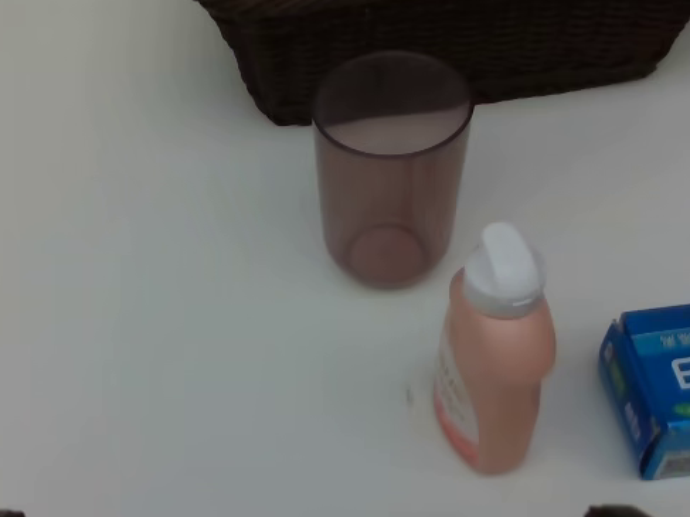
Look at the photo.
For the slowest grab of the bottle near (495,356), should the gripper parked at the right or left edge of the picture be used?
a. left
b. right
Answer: a
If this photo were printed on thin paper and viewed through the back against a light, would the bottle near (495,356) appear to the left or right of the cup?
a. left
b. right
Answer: a
